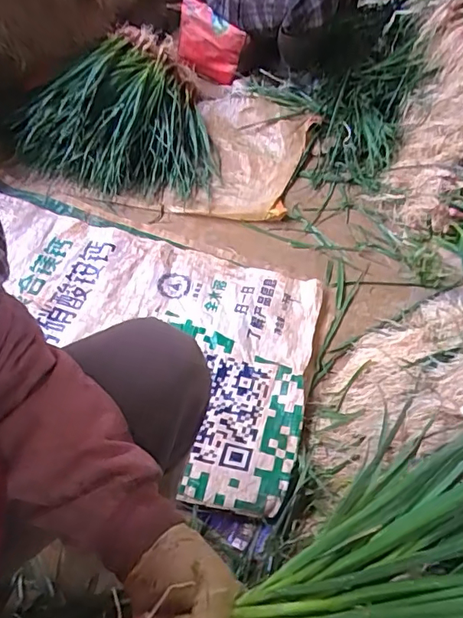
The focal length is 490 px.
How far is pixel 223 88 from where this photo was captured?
1.687 m

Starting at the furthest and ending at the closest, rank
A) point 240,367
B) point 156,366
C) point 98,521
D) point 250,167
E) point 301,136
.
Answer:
point 301,136 > point 250,167 > point 240,367 > point 156,366 > point 98,521

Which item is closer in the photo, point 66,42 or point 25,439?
point 25,439

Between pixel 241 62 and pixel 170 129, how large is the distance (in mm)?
421

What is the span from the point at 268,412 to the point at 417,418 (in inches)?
15.11

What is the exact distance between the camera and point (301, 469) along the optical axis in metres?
0.799

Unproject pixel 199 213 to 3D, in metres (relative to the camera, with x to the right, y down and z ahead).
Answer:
(-0.079, -0.235, 1.224)

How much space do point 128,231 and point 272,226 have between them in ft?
1.148

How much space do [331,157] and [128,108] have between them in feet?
1.864

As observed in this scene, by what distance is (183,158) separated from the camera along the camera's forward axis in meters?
1.352

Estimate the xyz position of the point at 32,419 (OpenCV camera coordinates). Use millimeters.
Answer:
(-140, 78, 348)

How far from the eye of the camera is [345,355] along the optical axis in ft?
3.147

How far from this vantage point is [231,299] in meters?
1.038

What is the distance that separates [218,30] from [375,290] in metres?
0.999

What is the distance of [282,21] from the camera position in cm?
138.8

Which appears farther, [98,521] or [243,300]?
[243,300]

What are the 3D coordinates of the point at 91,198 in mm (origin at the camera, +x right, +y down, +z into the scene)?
(-347, -273, 1234)

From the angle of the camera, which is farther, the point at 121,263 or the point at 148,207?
the point at 148,207

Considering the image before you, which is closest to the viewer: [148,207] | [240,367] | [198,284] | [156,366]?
[156,366]

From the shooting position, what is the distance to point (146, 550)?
0.337 m

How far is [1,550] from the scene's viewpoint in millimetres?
331

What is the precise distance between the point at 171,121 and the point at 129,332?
105.4cm

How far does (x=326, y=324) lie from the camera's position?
1.048 m
